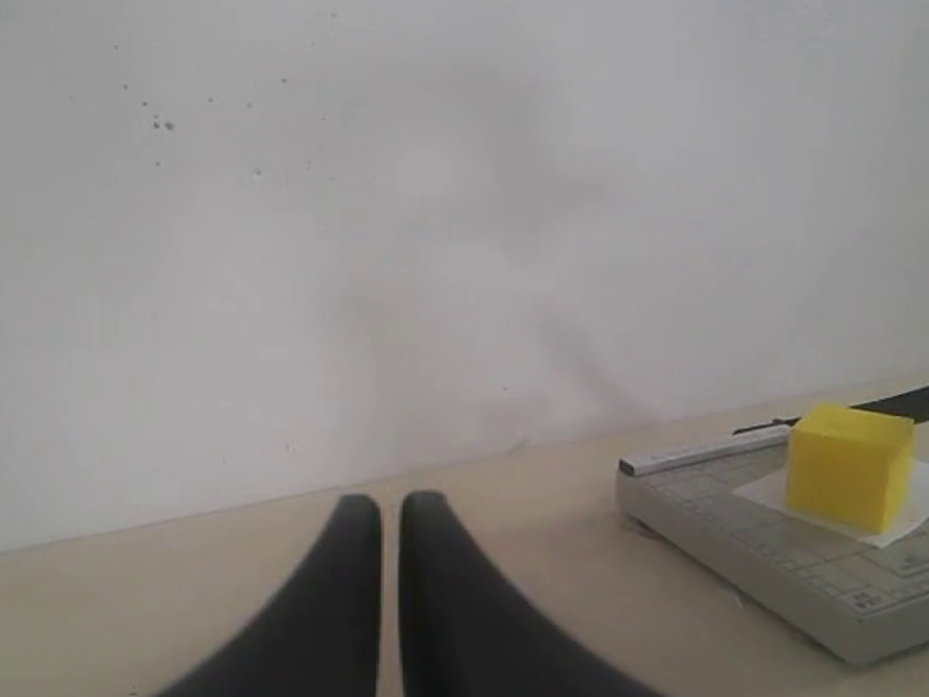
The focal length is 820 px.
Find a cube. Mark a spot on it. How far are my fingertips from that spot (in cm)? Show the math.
Where the fingertips would meet: at (402, 583), depth ≈ 12.0 cm
Cube: at (851, 468), depth ≈ 55.0 cm
Forward = object depth − fingertip depth = 55.0 − 12.0 = 43.0 cm
Right of the fingertips ≈ 30.3 cm
Down from the fingertips ≈ 3.7 cm
Distance = √(forward² + right² + down²) = √(43.0² + 30.3² + 3.7²) = 52.7 cm
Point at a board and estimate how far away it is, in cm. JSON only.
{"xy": [796, 567], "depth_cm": 51.0}
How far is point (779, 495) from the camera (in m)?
0.603
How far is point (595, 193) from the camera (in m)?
0.742
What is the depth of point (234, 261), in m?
0.671
